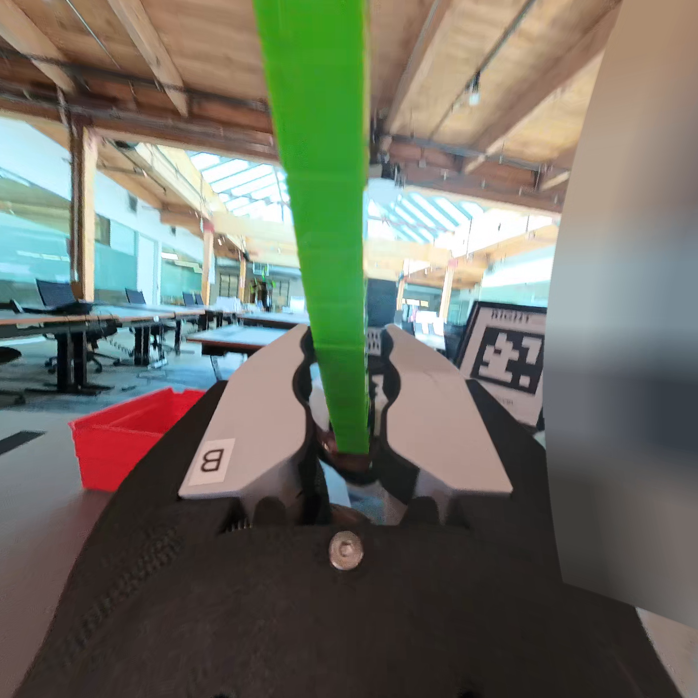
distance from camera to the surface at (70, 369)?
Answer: ~2.68 metres
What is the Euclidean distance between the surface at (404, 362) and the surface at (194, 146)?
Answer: ~4.91 metres
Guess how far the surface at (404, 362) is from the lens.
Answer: ~0.10 metres
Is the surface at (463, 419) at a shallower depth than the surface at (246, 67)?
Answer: yes
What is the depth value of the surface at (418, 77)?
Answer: ~2.67 metres
